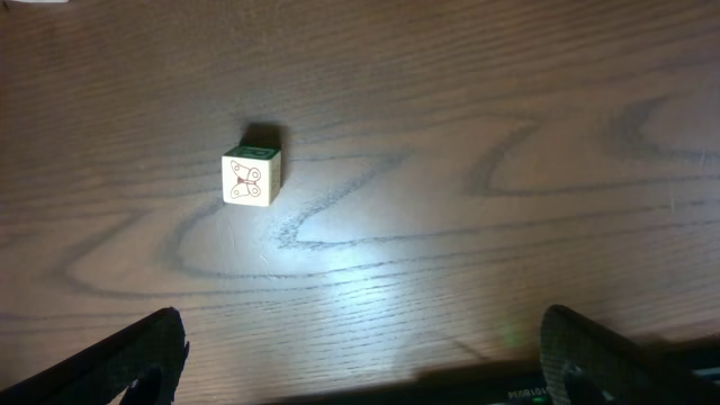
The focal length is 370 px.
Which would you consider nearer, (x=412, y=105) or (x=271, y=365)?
(x=412, y=105)

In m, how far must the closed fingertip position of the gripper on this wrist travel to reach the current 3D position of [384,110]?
0.168

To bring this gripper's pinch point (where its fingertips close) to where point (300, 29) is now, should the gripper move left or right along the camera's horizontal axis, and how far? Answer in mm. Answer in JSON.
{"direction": "left", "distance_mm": 33}

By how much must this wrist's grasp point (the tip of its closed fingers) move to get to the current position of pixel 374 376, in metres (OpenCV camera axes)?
(0.015, 0.117, 0.219)

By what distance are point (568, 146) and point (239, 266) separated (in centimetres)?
24.8

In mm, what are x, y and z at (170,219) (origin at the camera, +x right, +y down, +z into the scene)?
(-137, 14, 269)

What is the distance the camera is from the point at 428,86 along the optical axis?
228mm

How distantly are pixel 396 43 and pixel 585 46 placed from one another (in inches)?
4.42

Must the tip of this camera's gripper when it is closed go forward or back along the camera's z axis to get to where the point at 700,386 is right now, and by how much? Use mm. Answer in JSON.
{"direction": "back", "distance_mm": 38}

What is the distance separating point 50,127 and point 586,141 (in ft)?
1.180

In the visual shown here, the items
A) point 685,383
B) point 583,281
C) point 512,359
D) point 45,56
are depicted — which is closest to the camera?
point 685,383

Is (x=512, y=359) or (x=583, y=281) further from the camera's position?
(x=512, y=359)

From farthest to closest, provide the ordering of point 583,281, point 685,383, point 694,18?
point 583,281 > point 694,18 > point 685,383

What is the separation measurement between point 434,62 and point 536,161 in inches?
3.70

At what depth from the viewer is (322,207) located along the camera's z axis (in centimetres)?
26.0

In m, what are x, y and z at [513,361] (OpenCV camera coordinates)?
(0.130, 0.134, 0.301)

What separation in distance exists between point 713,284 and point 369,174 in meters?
0.267

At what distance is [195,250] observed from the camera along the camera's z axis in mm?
277

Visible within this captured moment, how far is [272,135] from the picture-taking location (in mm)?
243

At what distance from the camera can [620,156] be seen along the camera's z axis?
0.779ft

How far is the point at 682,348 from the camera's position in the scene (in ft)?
0.946

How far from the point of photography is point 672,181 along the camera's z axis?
9.52 inches

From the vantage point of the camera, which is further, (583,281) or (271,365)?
(271,365)

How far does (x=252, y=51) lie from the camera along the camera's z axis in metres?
0.225

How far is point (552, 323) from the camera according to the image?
0.090 m

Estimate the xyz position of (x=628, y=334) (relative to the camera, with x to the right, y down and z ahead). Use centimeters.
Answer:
(21.5, 10.6, 28.6)

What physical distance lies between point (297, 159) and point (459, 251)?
0.134 m
